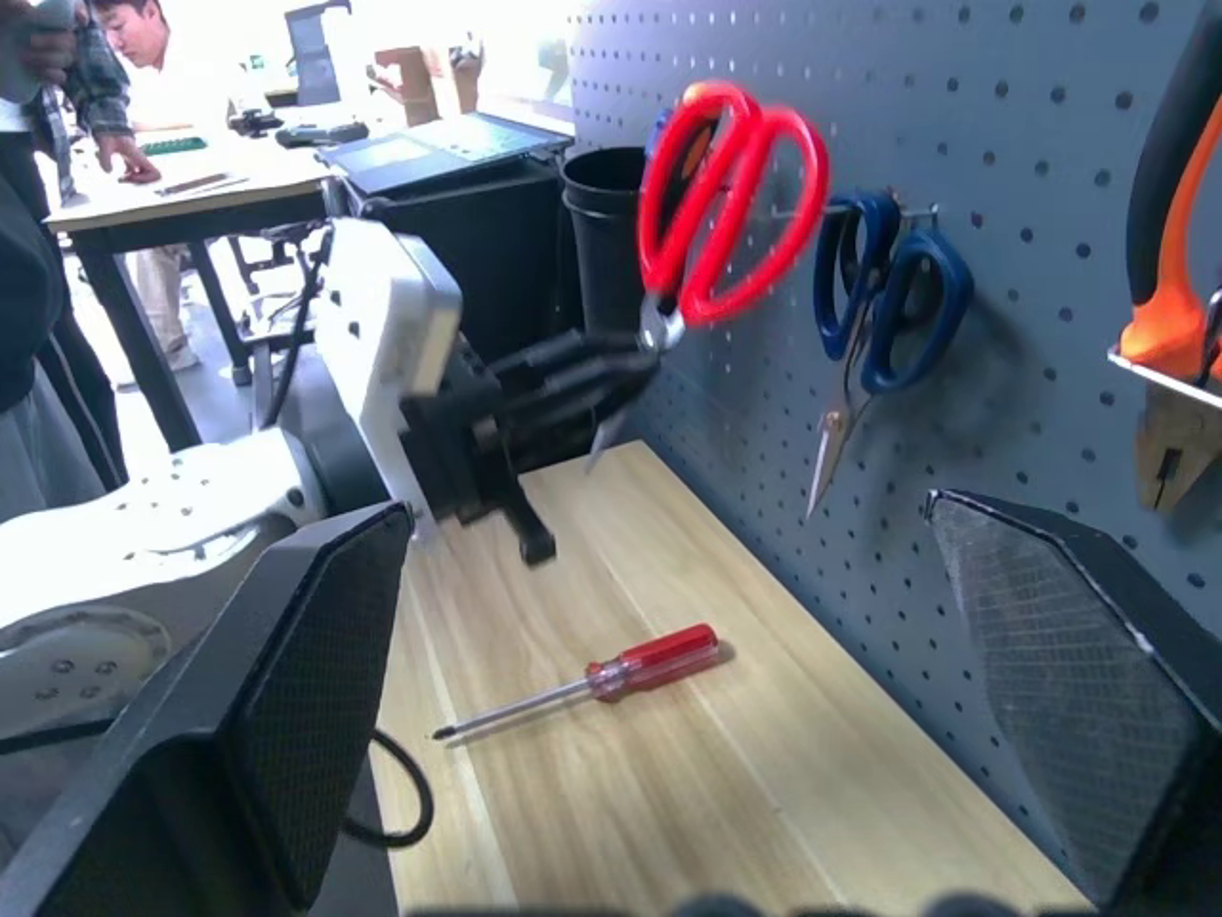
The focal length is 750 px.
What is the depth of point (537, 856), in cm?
37.4
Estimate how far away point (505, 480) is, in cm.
24.6
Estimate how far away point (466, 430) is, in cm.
23.3
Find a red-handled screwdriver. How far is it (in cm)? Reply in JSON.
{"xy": [655, 663], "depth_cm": 45.6}
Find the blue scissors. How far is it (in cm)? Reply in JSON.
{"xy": [909, 287], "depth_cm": 32.6}
